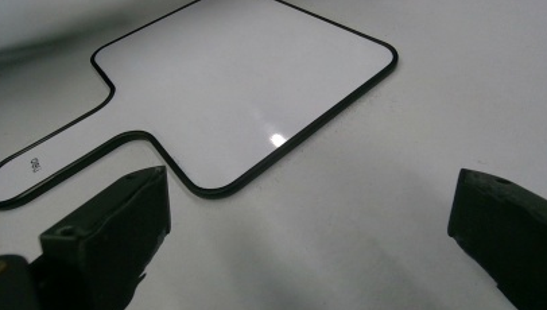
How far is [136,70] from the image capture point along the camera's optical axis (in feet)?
0.742

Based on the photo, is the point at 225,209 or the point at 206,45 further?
the point at 206,45

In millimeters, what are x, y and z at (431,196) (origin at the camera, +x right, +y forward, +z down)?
(74, 134, 19)

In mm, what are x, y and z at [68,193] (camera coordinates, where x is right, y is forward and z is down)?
(-116, 166, 22)

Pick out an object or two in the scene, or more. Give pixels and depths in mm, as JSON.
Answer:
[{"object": "white handled board", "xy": [243, 86], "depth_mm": 195}]

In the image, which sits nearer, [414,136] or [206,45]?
[414,136]

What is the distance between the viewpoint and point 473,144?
0.147m

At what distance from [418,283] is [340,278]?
30 millimetres

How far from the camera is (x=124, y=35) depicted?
0.265 metres

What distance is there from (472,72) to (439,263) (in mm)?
127

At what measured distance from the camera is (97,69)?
0.236 metres

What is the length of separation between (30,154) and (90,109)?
0.150 ft

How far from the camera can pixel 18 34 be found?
0.311 m

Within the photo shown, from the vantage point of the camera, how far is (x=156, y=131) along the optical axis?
0.597 feet

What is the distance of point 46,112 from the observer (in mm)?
216

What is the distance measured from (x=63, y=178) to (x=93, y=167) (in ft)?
0.056

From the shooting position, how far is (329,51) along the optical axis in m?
0.206

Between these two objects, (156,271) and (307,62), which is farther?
(307,62)
